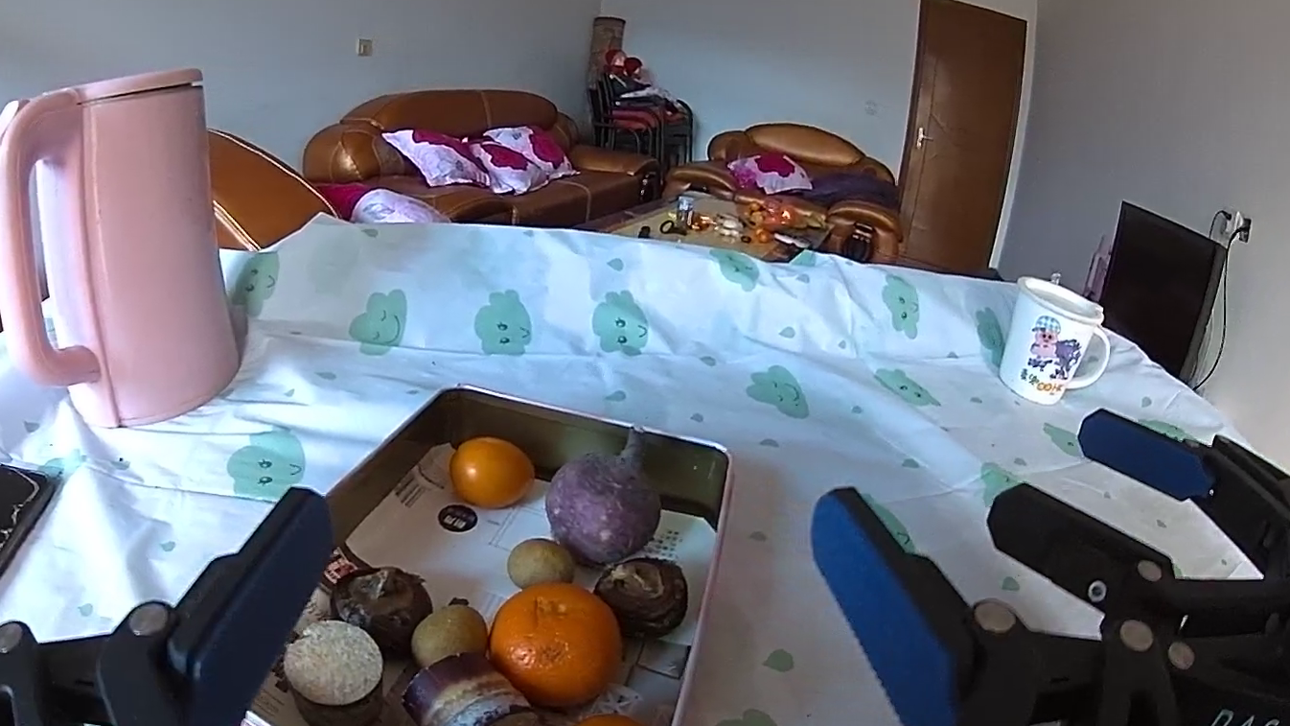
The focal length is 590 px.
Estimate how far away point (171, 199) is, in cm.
29.0
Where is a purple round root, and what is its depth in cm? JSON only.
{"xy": [604, 513], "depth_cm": 23.1}
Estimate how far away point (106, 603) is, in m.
0.173
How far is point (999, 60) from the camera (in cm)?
314.5
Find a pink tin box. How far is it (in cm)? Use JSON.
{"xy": [588, 682], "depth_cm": 16.9}
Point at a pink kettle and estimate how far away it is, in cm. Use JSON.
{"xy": [108, 247], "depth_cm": 26.2}
